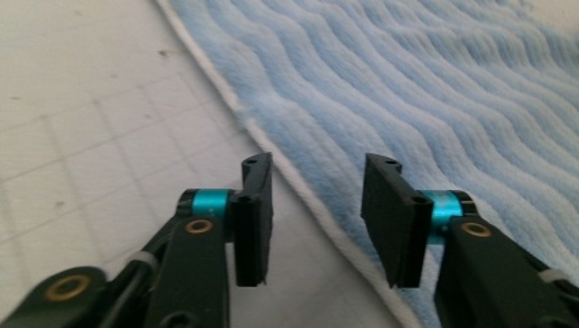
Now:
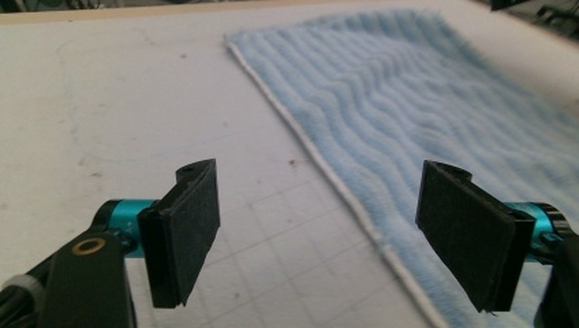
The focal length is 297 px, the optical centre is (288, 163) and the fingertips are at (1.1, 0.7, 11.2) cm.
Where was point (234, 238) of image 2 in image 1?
[67, 140]
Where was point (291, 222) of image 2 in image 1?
[149, 117]
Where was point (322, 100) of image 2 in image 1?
out of view
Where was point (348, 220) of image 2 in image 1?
[221, 110]
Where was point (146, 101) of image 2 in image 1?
out of view
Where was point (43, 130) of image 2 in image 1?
out of view
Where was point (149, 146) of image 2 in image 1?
out of view
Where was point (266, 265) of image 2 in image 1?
[108, 167]
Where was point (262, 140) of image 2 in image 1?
[128, 29]
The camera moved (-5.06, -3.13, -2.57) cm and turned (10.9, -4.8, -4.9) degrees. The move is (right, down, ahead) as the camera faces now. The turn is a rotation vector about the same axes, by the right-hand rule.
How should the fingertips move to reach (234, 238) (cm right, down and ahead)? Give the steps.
Match in image 1: (67, 140)
Lens distortion: small
Corrected for the turn = (67, 140) rotated by (-10.9, 4.8, 4.9) degrees = (104, 180)
Parallax in x = 104 - 234 = -130 px
Pixels from centre = 104 - 288 = -184 px
Depth = (focal length * move right - pixels from centre * move ahead) / parallax = (297 * (-5.06) - (-184) * (-2.57)) / (-130) = (-1502.82 - 472.88) / (-130) = -1975.7 / (-130) = 15.2 cm
Right of the camera = (x - centre x) * depth / focal length = (234 - 288) * 15.2 / 297 = -2.8 cm
Down from the camera = (y - centre y) * depth / focal length = (238 - 163) * 15.2 / 297 = 3.8 cm
From the fingertips = (right, down, depth) - fingertips = (-2.8, 3.8, 15.2) - (1.1, 0.7, 11.2) = (-3.9, 3.1, 4.0) cm
Is that point where the fingertips would close? no
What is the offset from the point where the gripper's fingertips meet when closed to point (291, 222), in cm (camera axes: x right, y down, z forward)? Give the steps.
Match in image 1: (149, 117)
Lens distortion: small
Corrected for the turn = (149, 117) rotated by (-10.9, 4.8, 4.9) degrees = (182, 164)
Parallax in x = 182 - 291 = -109 px
Pixels from centre = 182 - 288 = -106 px
Depth = (focal length * move right - pixels from centre * move ahead) / parallax = (297 * (-5.06) - (-106) * (-2.57)) / (-109) = (-1502.82 - 272.42) / (-109) = -1775.24 / (-109) = 16.3 cm
Right of the camera = (x - centre x) * depth / focal length = (291 - 288) * 16.3 / 297 = 0.2 cm
Down from the camera = (y - centre y) * depth / focal length = (222 - 163) * 16.3 / 297 = 3.2 cm
From the fingertips = (right, down, depth) - fingertips = (0.2, 3.2, 16.3) - (1.1, 0.7, 11.2) = (-0.9, 2.5, 5.1) cm
Is that point where the fingertips would close? no
